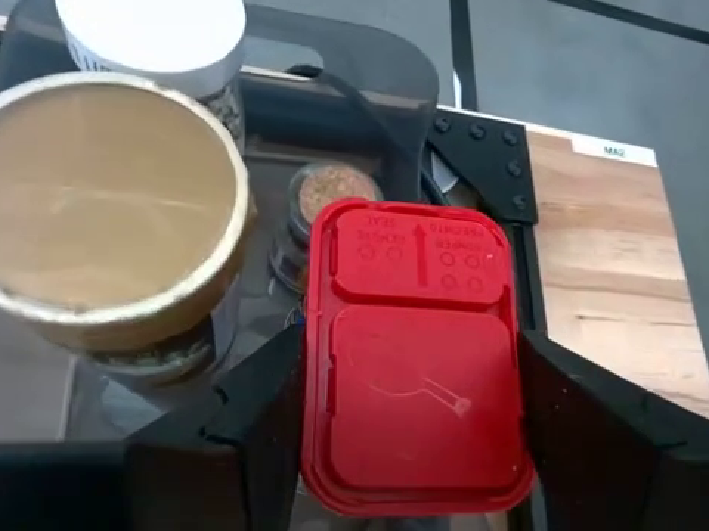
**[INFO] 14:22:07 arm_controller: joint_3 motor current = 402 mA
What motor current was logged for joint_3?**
402 mA

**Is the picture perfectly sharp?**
No, it's a bit soft.

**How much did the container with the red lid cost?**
Can't tell from the photo.

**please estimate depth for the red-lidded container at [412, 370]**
around 0.094 metres

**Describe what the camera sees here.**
A dark gripper is at a container with a red plastic lid, seen from above. To the left are a large jar with a tan lid, a jar with a white lid and a smaller clear jar, in or near a dark translucent tray. A light wooden board with a small white label is on the right, with a grey surface behind it.

